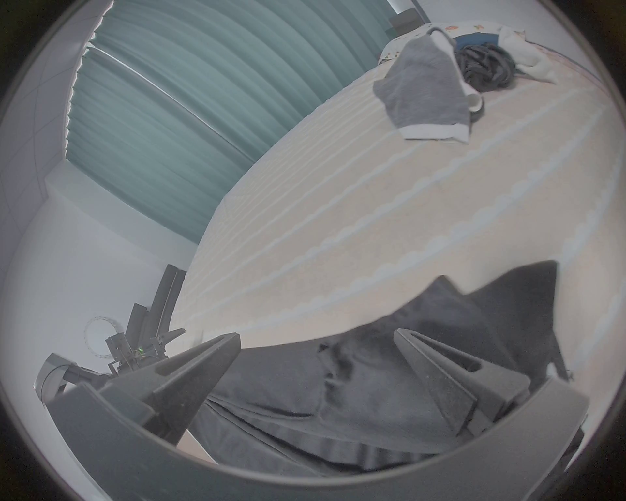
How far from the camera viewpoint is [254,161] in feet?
4.69

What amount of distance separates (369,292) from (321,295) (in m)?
0.06

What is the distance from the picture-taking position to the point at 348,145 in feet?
1.09

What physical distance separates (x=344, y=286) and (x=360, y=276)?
0.02 m

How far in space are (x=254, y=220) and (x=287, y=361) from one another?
1.291ft

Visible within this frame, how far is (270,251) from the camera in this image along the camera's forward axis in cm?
33.0

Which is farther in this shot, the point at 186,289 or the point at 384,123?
the point at 186,289

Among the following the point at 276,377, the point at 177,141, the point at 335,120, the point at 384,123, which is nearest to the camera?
the point at 276,377

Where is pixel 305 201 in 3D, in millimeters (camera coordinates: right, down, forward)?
(-16, -100, 335)

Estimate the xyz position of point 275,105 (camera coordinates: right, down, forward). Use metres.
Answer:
(-0.293, -1.129, 1.052)

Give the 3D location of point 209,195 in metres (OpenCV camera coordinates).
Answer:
(-1.160, -0.626, 1.673)

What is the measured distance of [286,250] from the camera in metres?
0.29

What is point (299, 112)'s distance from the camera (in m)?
1.11

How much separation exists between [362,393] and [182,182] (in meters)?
2.18

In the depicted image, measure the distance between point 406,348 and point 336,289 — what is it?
11.7 centimetres

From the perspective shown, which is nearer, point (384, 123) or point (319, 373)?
point (319, 373)

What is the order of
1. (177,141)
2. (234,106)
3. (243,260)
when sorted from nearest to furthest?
(243,260), (234,106), (177,141)

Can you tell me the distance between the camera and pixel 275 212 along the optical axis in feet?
1.32

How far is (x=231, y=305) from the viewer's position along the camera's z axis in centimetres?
33.7

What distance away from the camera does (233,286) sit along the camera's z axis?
370 mm

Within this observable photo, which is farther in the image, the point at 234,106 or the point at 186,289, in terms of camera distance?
the point at 234,106

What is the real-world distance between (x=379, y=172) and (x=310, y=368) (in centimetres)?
27.2

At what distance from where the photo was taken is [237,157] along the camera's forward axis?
1.37 m
